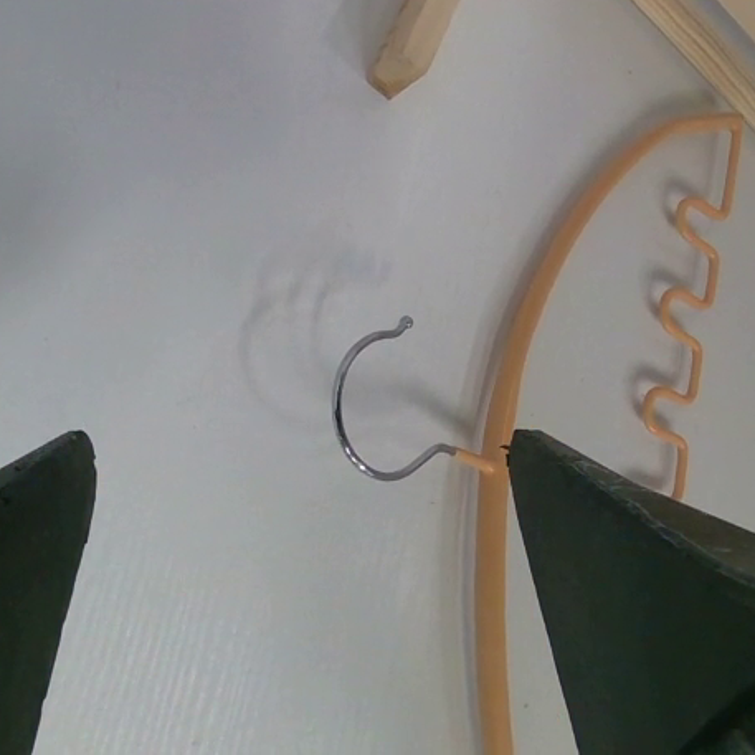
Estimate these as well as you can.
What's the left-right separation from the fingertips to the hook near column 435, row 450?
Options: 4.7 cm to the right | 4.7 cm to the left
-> 4.7 cm to the right
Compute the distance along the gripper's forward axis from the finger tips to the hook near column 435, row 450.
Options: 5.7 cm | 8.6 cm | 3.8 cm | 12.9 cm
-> 5.7 cm
